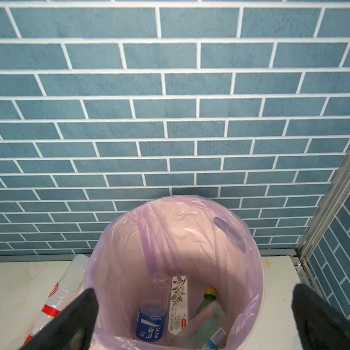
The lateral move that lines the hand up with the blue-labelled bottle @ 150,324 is 8.9 centimeters left.
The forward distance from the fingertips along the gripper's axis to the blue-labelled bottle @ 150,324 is 18.9 centimeters.
